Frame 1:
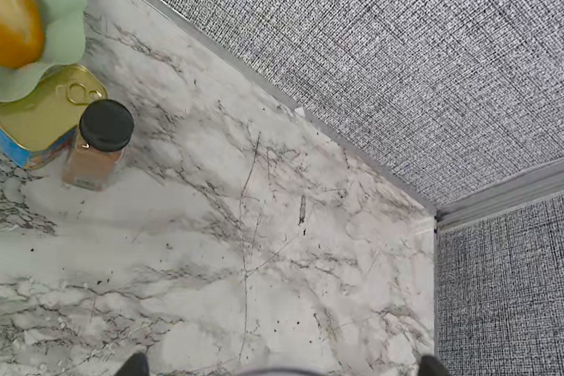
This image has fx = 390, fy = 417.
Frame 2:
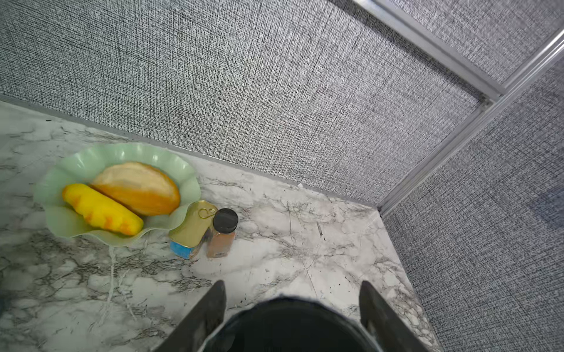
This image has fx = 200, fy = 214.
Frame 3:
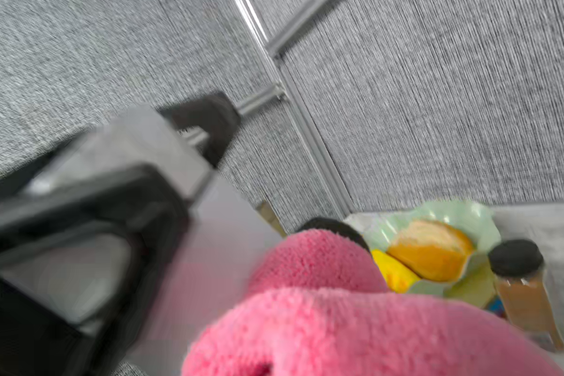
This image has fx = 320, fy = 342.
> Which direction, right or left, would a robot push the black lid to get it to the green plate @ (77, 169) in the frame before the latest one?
left
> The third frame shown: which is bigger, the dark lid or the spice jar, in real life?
the spice jar
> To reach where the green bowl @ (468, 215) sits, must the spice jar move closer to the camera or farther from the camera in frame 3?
farther
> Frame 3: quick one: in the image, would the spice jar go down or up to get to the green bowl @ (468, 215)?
up
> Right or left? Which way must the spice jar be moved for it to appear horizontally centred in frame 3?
left
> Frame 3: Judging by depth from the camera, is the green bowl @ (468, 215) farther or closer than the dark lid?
farther
